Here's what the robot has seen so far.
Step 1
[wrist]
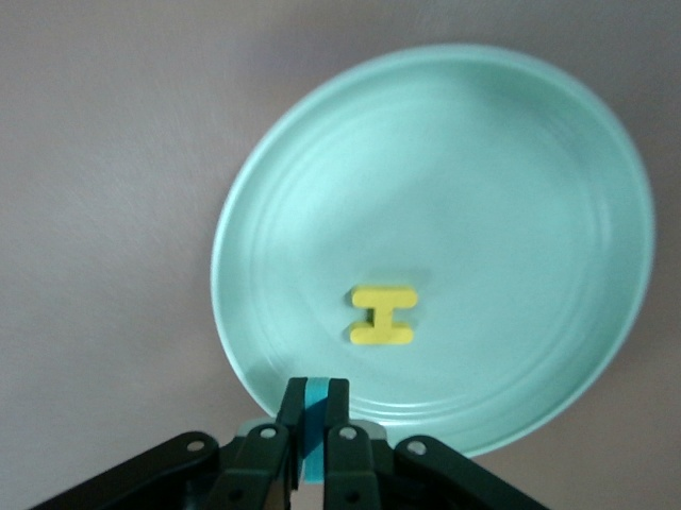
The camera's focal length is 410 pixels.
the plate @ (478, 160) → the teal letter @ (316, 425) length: 0.134 m
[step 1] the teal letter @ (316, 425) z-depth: 0.137 m
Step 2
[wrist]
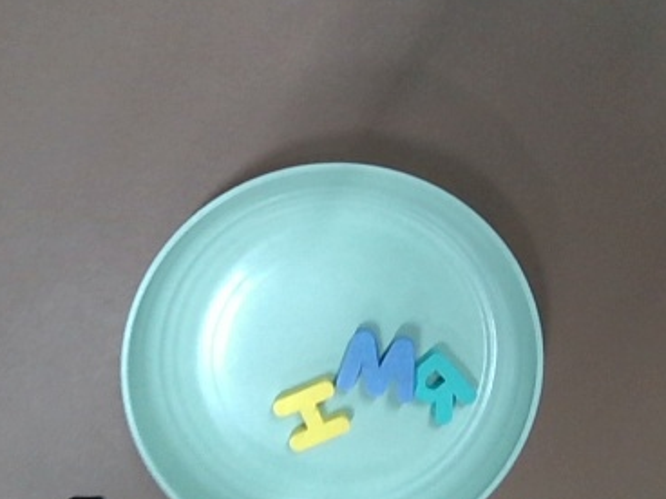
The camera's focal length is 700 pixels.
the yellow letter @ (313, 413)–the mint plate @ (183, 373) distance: 0.067 m
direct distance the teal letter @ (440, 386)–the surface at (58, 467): 0.198 m
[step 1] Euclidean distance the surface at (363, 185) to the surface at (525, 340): 0.122 m
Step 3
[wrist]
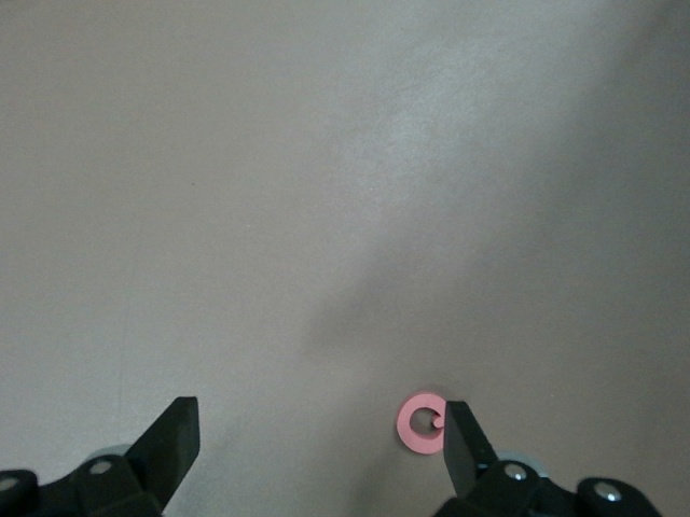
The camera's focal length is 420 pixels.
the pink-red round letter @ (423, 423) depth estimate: 0.236 m
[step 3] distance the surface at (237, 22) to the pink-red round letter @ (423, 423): 0.270 m
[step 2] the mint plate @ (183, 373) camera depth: 0.345 m
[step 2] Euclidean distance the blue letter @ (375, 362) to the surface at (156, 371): 0.106 m
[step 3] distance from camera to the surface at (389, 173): 0.252 m
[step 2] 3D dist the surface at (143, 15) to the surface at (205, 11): 0.028 m
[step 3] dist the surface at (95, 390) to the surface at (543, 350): 0.262 m
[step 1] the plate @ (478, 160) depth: 0.190 m
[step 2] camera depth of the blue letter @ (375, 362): 0.342 m
